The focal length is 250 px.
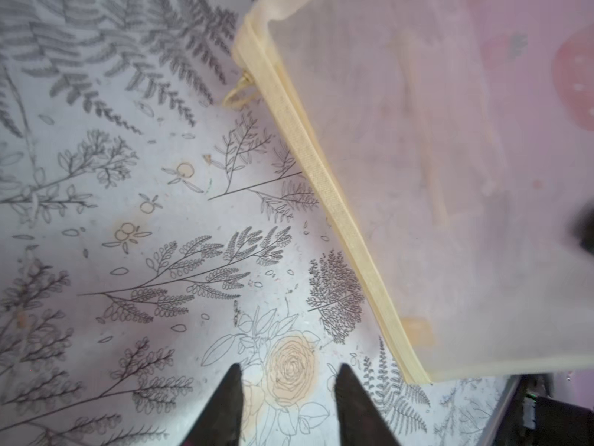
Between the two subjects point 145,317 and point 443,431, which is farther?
point 443,431

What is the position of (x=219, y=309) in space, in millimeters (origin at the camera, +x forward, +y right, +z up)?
(132, -42, -44)

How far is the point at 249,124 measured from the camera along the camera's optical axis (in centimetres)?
16.3

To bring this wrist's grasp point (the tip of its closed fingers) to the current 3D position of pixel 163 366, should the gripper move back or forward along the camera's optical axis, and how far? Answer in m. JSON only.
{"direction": "forward", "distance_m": 0.019}

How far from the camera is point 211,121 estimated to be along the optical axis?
148mm

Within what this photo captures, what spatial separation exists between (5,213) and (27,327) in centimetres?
4.1

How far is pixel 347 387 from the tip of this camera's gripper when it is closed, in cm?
2.3

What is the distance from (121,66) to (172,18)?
4.4 cm

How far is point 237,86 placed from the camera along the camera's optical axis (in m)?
0.16

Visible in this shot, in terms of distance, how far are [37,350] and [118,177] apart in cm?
7.1

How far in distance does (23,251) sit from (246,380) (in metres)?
0.11

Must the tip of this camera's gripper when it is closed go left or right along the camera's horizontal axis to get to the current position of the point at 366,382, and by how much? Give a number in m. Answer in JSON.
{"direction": "right", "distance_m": 0.054}

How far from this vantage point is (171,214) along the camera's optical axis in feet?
0.42

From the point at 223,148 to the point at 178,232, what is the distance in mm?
54

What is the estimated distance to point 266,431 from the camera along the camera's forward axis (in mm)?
136

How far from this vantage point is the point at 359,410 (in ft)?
0.23

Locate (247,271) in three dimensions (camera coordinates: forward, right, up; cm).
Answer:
(14.6, -2.9, -2.7)

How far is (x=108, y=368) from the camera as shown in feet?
0.33

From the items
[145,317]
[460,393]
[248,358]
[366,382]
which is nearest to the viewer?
[145,317]

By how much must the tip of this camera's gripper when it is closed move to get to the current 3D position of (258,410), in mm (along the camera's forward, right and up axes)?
(42, -20, -44)

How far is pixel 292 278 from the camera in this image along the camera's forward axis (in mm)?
164

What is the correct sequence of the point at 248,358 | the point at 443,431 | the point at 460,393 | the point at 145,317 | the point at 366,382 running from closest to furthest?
the point at 145,317
the point at 248,358
the point at 366,382
the point at 443,431
the point at 460,393

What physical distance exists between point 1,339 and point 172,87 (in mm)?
126

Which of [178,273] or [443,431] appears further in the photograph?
[443,431]

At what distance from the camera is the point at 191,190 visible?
0.14m

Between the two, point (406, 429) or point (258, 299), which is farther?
point (406, 429)

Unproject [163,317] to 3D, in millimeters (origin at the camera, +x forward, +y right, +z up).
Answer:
(116, -64, -42)
